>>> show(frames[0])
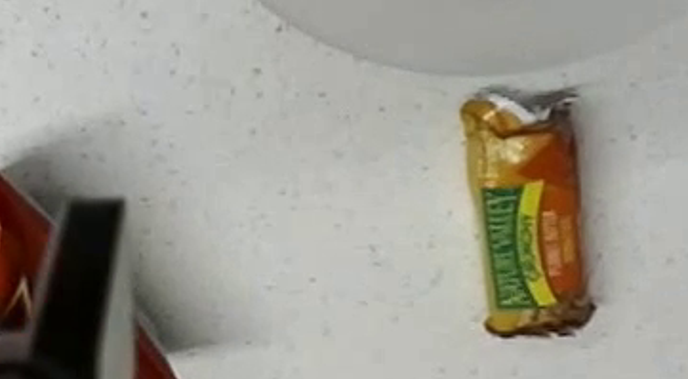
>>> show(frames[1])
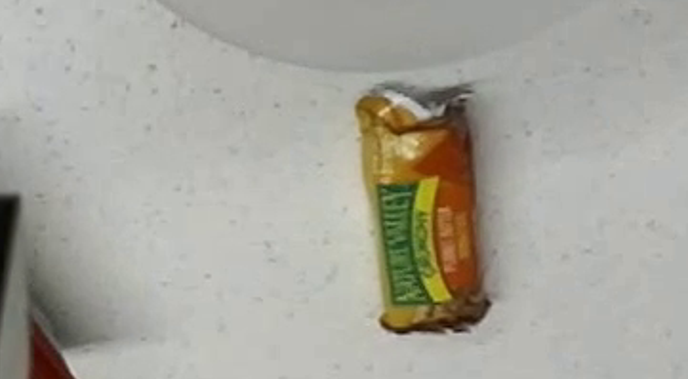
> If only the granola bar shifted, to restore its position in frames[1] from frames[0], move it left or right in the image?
left
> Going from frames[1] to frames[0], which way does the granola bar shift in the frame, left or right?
right
